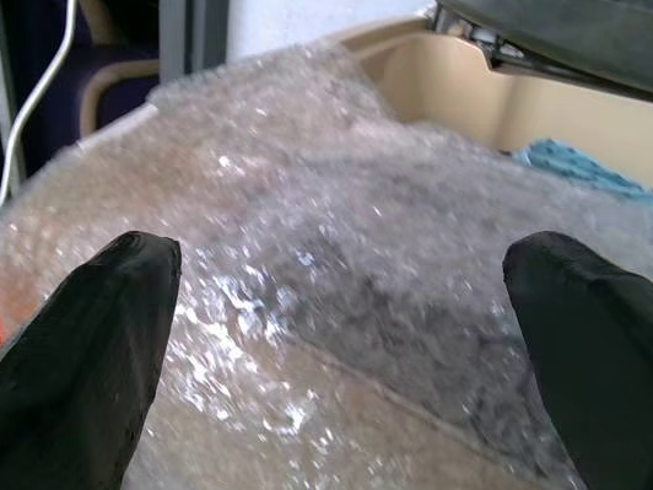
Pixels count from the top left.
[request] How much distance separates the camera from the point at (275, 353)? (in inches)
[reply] The distance from the camera to the point at (275, 353) is 5.0 in.
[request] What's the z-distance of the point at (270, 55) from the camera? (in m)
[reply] In camera coordinates, the point at (270, 55) has a depth of 0.226 m.
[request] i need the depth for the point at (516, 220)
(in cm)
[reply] In camera coordinates, the point at (516, 220) has a depth of 13.8 cm.
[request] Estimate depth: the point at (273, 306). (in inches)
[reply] The point at (273, 306) appears at a camera distance of 5.2 in.
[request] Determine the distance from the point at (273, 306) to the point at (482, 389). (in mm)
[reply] The distance separating the point at (273, 306) and the point at (482, 389) is roughly 54 mm.
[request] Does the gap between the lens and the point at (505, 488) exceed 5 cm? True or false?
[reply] true
